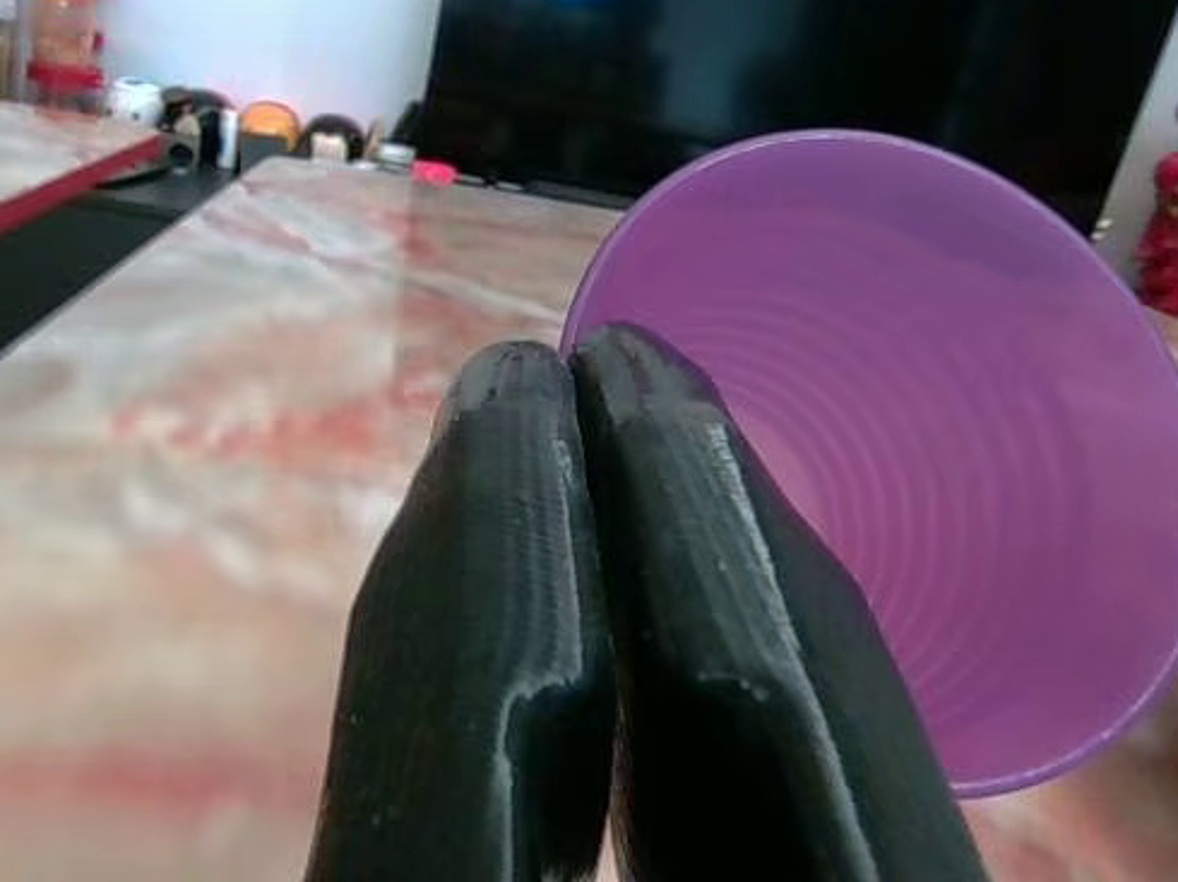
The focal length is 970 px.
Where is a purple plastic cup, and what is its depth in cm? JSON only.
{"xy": [943, 376], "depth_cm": 14.6}
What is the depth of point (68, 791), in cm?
20.5
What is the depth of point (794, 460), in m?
0.162
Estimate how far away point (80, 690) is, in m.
0.233
